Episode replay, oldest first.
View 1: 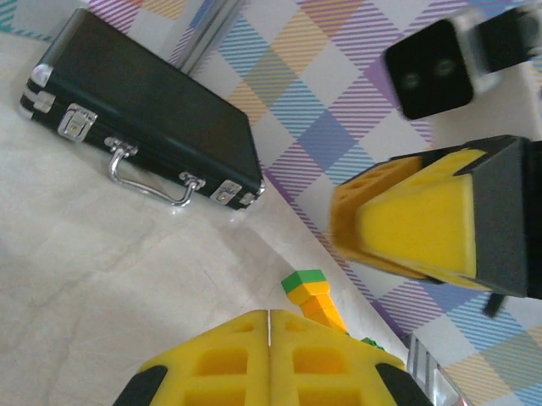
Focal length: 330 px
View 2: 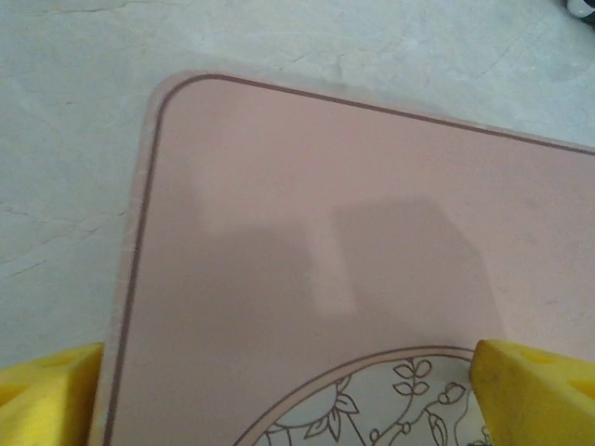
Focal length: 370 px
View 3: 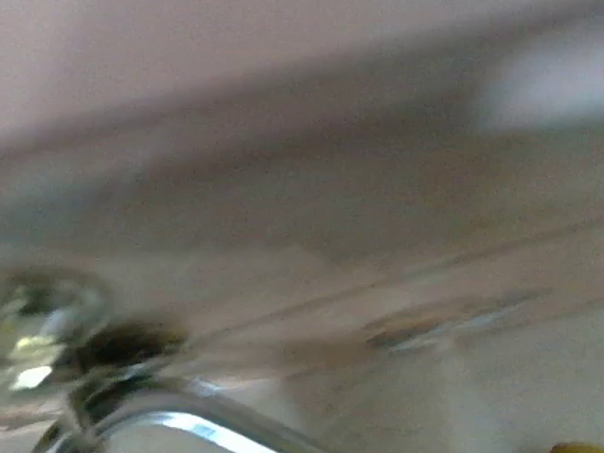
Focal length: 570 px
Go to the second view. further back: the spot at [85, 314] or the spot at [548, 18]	the spot at [548, 18]
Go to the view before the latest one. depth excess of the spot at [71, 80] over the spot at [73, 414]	4 inches
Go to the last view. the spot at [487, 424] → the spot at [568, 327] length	1 inch
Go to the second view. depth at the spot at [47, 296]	6 inches
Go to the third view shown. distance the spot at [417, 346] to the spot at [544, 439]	1 inch
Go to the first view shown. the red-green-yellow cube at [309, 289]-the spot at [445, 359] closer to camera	the red-green-yellow cube at [309, 289]
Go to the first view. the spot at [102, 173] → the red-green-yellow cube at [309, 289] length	12 inches
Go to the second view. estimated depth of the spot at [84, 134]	6 inches
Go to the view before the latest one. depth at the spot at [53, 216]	6 inches
